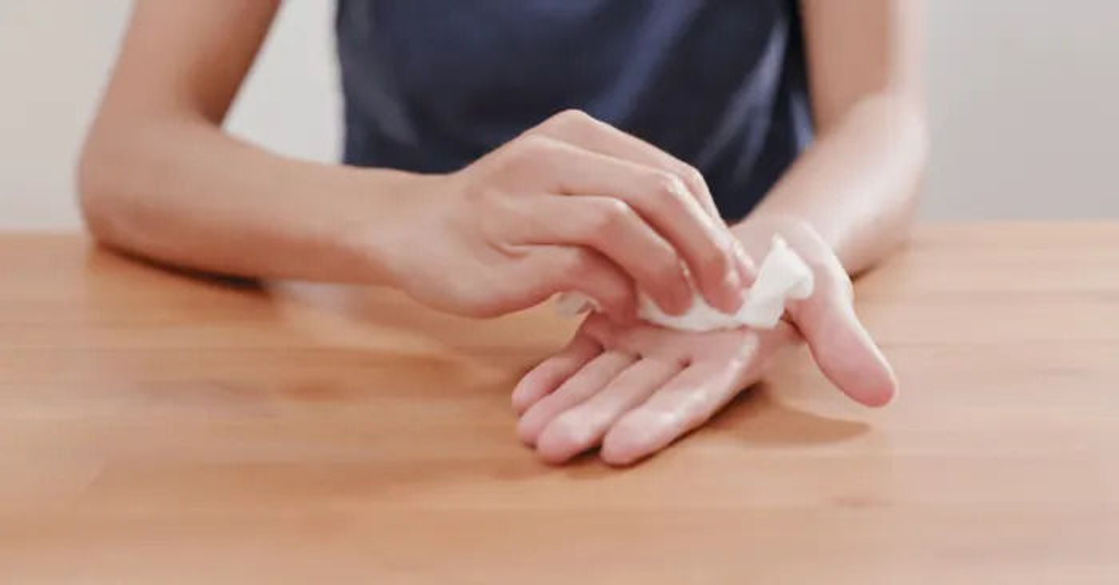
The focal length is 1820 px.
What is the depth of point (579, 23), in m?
1.17
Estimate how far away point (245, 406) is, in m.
0.78
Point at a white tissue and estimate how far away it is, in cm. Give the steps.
Location: (707, 318)
Opposite edges: (560, 312), (812, 283)
Size in the image = √((812 − 560)² + (312 − 283)²) = 254 px
Physical size ≈ 11.0 cm
Depth = focal length × physical size / size in the image = 1820 × 11.0 / 254 = 78.8 cm
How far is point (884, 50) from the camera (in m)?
1.07
